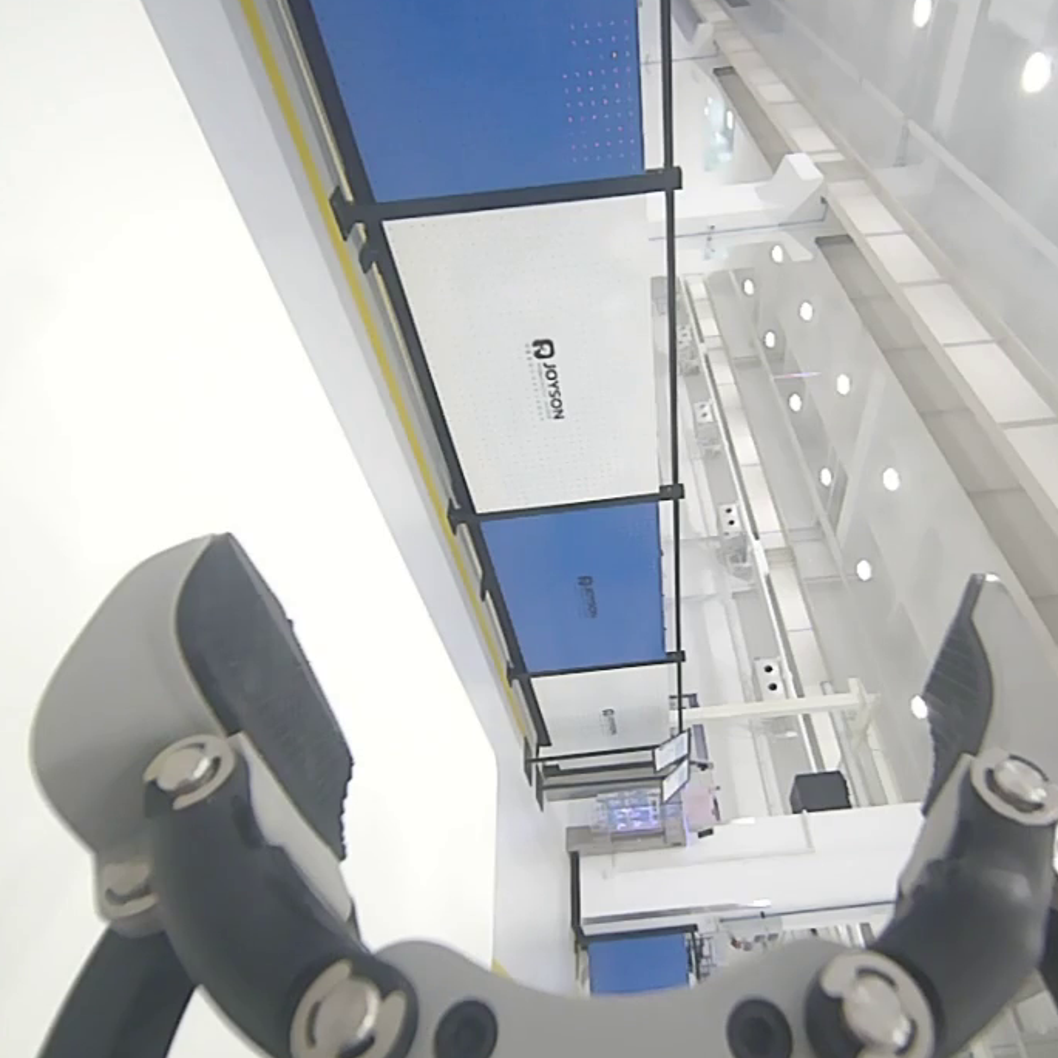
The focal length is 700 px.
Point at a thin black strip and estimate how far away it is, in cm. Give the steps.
Location: (668, 175)
Opposite edges: (354, 215), (681, 177)
Size in the image = sqrt((681 - 354)^2 + (215 - 177)^2) = 329 px
Physical size ≈ 100.8 cm
Depth = focal length * physical size / size in the image = 700 * 100.8 / 329 = 214.5 cm
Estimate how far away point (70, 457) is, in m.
0.27
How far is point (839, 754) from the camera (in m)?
6.37
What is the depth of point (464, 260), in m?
2.24
